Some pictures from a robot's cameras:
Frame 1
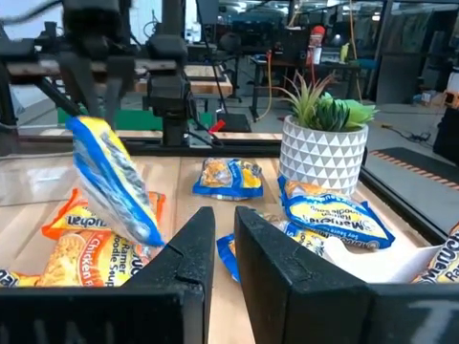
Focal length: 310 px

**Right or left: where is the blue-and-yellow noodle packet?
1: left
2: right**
2

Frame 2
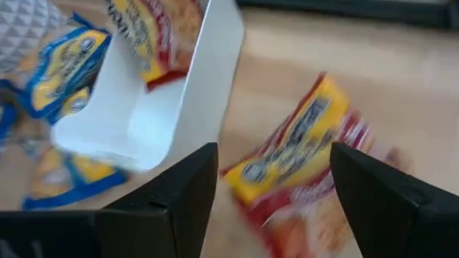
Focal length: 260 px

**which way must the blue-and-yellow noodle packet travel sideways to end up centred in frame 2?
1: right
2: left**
1

